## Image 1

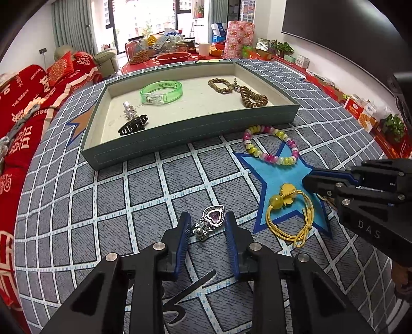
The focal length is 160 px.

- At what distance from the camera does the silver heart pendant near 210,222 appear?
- about 12.4 cm
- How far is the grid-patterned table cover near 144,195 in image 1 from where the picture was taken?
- about 14.1 cm
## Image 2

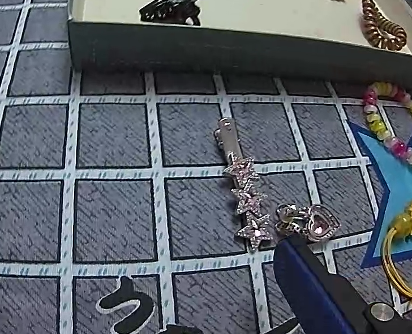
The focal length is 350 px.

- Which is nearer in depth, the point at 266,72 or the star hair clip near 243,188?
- the star hair clip near 243,188
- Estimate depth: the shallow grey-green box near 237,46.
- about 17.6 cm
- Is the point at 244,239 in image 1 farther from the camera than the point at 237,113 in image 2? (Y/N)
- N
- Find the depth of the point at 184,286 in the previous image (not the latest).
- about 9.8 cm
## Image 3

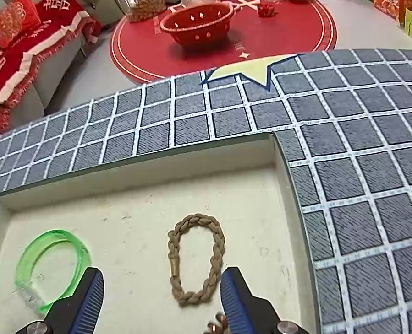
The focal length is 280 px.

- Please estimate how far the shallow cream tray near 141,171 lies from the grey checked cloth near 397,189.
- about 21.0 cm
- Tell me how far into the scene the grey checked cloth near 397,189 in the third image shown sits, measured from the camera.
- about 18.7 cm
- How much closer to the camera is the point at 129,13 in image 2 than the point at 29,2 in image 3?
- 128.7 cm
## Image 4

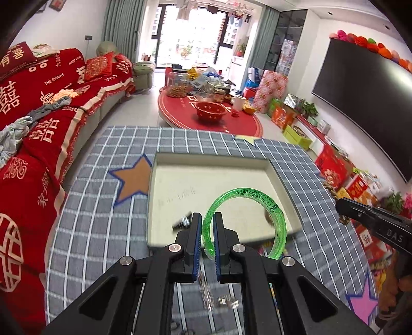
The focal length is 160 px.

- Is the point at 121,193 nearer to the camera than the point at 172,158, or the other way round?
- the point at 121,193
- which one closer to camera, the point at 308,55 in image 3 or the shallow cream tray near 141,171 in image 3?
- the shallow cream tray near 141,171 in image 3
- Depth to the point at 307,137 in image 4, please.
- about 176.8 cm
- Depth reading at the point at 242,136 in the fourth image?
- about 53.6 cm
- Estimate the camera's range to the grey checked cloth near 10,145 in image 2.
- about 14.5 cm
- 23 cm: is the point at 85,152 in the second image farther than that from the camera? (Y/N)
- N
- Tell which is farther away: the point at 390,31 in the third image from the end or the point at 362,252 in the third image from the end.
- the point at 390,31 in the third image from the end
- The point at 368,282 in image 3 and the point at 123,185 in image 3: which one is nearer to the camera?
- the point at 368,282 in image 3
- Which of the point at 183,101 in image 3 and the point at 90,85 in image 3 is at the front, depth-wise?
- the point at 183,101 in image 3
